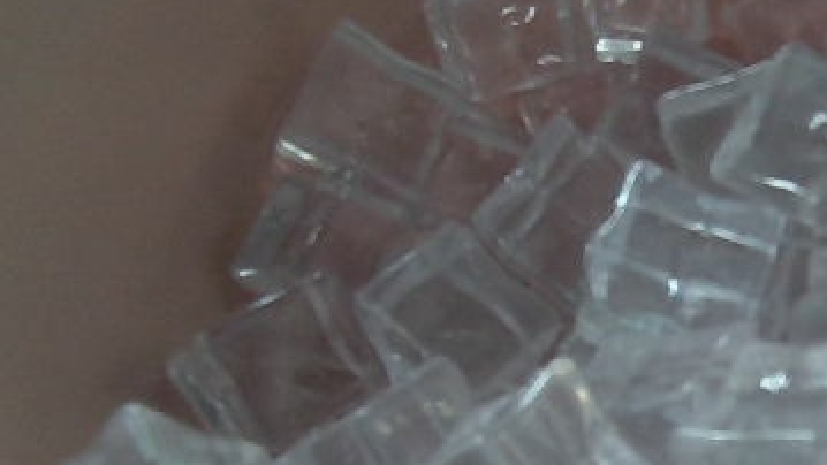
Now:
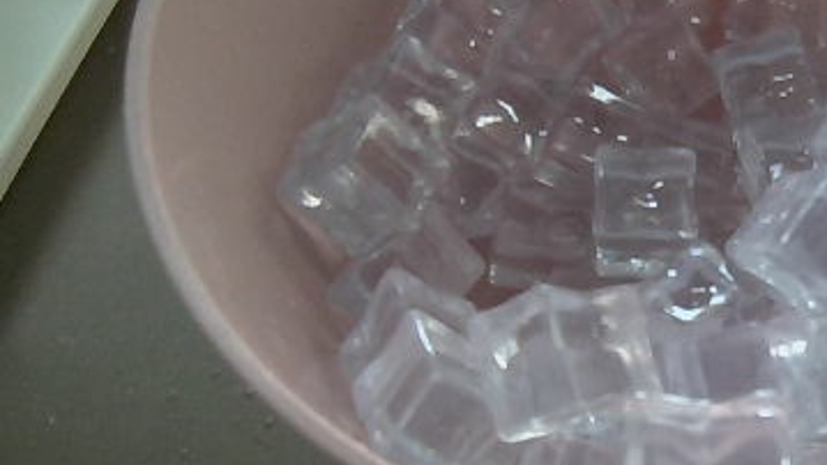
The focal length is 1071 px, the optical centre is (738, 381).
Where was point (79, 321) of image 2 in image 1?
out of view
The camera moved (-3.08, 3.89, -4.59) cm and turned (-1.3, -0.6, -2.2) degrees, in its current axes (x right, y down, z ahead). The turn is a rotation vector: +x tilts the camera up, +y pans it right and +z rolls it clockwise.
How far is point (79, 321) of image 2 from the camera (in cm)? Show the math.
Same point in image 1: out of view, so can't triangulate
Depth by eye ≈ 25.8 cm
